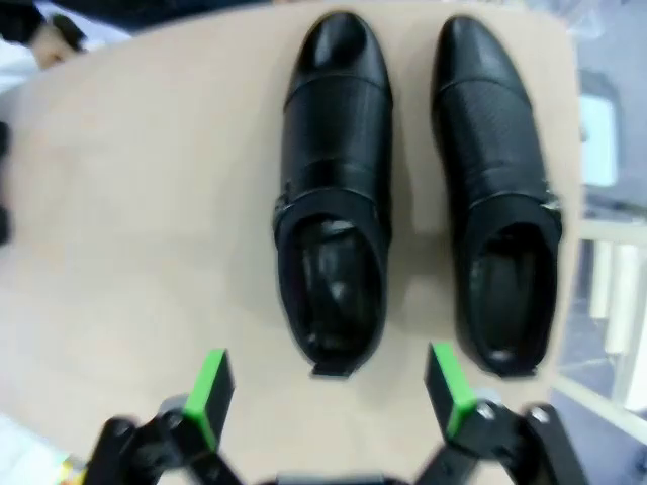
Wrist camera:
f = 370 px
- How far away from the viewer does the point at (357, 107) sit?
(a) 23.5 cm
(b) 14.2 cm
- a
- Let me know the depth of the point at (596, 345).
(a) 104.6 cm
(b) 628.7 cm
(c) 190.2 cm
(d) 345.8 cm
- a
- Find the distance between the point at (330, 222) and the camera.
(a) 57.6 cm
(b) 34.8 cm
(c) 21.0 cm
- c
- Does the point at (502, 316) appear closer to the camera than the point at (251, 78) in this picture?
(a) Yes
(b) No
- a
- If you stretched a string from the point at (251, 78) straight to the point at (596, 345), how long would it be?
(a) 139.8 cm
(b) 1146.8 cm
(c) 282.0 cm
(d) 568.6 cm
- a
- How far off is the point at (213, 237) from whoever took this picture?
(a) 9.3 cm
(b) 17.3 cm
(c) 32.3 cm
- c
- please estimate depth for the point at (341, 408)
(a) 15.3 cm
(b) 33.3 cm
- b
